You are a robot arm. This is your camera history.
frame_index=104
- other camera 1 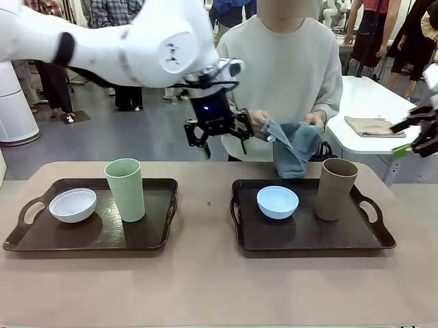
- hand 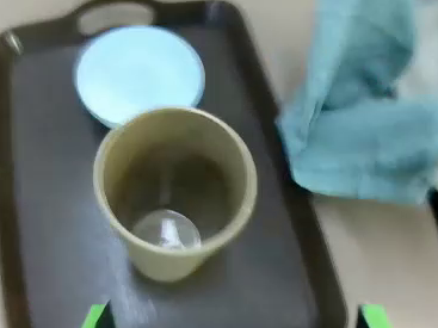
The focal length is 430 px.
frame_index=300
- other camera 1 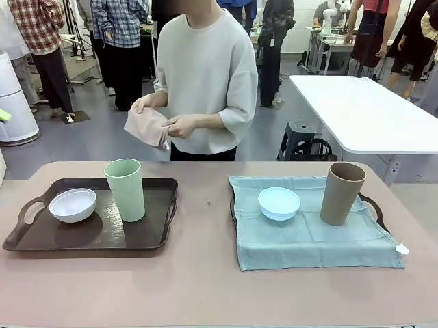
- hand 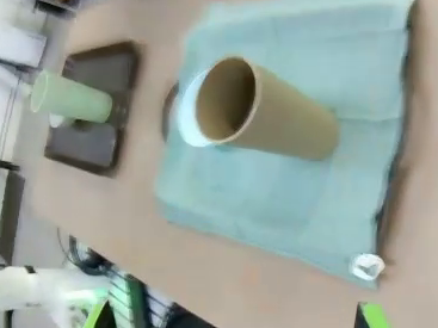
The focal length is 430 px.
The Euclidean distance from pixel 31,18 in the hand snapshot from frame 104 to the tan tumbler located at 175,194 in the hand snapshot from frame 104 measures 0.293 m.
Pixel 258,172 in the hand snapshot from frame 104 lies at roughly 0.421 m from the camera.
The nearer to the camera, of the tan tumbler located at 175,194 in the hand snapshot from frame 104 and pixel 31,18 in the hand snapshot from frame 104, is the tan tumbler located at 175,194 in the hand snapshot from frame 104.
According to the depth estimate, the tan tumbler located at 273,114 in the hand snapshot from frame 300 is 0.390 m from the camera.
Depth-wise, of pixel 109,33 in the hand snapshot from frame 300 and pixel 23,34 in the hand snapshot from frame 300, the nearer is pixel 109,33 in the hand snapshot from frame 300.
